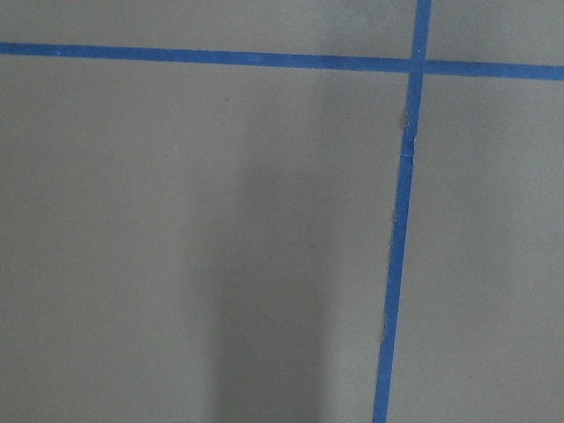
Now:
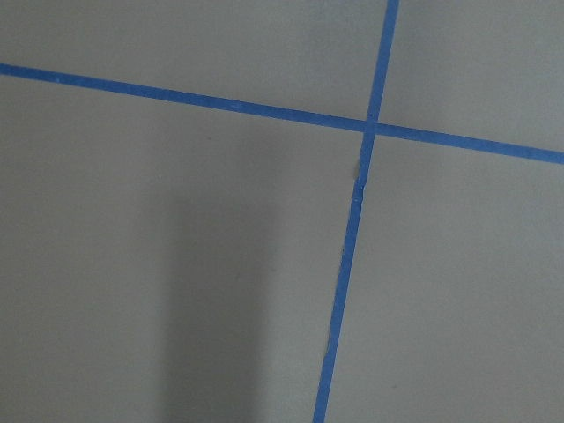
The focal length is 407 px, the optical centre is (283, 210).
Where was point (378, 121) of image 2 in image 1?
[426, 57]
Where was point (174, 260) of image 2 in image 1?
[199, 242]
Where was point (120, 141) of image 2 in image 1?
[129, 113]
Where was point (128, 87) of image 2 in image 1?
[133, 52]
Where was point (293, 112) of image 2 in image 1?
[322, 58]
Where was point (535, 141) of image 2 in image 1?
out of view
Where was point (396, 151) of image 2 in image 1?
[450, 91]
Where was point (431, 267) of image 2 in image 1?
[505, 229]
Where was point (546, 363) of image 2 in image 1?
out of view
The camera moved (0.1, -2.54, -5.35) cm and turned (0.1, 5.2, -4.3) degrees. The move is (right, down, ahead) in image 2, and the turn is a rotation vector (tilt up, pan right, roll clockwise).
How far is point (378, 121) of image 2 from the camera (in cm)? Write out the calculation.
In image 1: (426, 57)
Lens distortion: small
Corrected for the turn = (426, 57) rotated by (-0.1, -5.2, 4.3) degrees = (396, 72)
Shift in y = 72 - 121 = -49 px
Pixels from centre = 72 - 210 = -138 px
Depth = (focal length × move down - pixels from centre × move ahead) / shift = (407 × (-2.54) - (-138) × (-5.35)) / (-49) = (-1033.78 - 738.3) / (-49) = -1772.08 / (-49) = 36.2 cm
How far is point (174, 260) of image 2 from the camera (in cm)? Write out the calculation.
In image 1: (199, 242)
Lens distortion: small
Corrected for the turn = (199, 242) rotated by (-0.1, -5.2, 4.3) degrees = (157, 236)
Shift in y = 236 - 260 = -24 px
Pixels from centre = 236 - 210 = 26 px
Depth = (focal length × move down - pixels from centre × move ahead) / shift = (407 × (-2.54) - 26 × (-5.35)) / (-24) = (-1033.78 - (-139.1)) / (-24) = -894.68 / (-24) = 37.3 cm
